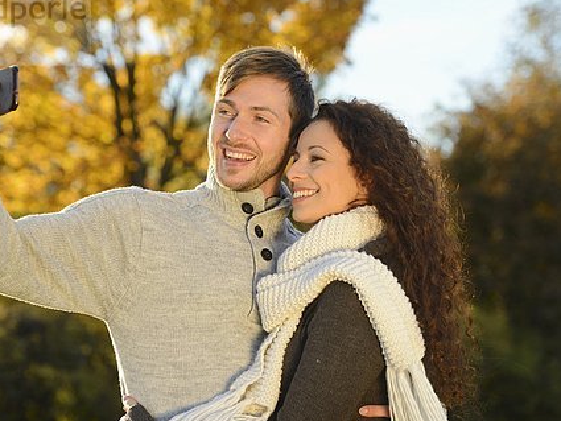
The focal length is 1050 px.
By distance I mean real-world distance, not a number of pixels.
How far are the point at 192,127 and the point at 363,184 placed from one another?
683 cm

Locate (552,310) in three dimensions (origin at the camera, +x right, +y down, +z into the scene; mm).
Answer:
(2841, 1048, 10922)

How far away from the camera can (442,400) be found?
2945mm

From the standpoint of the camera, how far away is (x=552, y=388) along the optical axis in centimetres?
1035

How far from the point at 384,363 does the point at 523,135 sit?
9363 mm

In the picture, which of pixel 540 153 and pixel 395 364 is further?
pixel 540 153

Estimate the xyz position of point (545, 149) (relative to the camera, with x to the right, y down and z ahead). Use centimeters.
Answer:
(294, -67, 1164)

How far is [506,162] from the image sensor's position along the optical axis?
452 inches

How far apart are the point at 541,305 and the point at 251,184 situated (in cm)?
850

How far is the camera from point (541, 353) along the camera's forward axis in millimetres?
10564

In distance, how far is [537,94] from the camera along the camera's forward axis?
40.9ft

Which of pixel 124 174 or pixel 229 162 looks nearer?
pixel 229 162

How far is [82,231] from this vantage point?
2.79 metres

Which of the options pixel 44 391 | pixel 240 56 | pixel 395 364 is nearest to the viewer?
pixel 395 364

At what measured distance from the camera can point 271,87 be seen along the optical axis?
10.3 feet

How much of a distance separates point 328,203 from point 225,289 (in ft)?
1.22

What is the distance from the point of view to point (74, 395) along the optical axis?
7668 millimetres

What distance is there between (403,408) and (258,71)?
1099mm

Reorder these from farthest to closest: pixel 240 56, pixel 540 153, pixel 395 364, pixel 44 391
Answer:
pixel 540 153 → pixel 44 391 → pixel 240 56 → pixel 395 364

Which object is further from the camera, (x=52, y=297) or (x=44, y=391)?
(x=44, y=391)

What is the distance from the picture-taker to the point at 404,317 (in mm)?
2669

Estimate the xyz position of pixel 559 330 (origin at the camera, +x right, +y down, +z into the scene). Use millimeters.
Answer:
(2910, 1255, 10917)

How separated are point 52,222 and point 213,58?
6.44 meters
